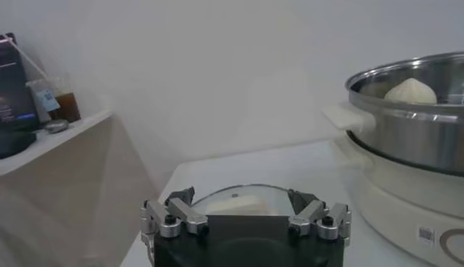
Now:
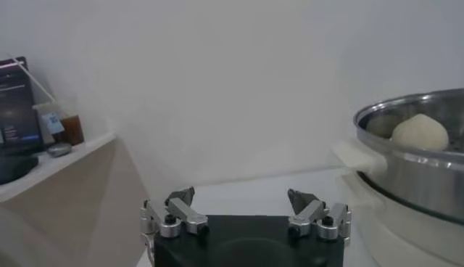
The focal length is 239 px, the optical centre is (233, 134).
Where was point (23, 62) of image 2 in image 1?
[12, 38]
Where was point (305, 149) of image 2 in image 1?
[300, 121]
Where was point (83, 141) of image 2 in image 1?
[79, 118]
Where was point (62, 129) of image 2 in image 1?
[58, 106]
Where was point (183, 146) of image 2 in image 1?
[180, 122]
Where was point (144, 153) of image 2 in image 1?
[141, 129]
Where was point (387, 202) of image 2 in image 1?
[376, 159]
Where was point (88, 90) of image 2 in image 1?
[81, 66]
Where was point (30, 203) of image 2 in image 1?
[31, 182]
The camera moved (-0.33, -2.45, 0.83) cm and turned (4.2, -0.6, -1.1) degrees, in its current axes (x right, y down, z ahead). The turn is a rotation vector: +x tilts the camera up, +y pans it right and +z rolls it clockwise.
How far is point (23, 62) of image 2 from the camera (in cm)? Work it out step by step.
In image 1: (12, 38)
Lens distortion: small
Corrected for the turn = (12, 38) rotated by (-4.2, 0.6, 1.1) degrees = (24, 55)
Disparity in y = 55 - 62 = -7 px, too small to triangulate
Depth ≈ 68.4 cm
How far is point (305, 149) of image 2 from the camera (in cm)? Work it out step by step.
In image 1: (300, 121)
Lens distortion: small
Corrected for the turn = (300, 121) rotated by (-4.2, 0.6, 1.1) degrees = (303, 140)
Disparity in y = 140 - 149 = -9 px, too small to triangulate
Depth ≈ 67.3 cm
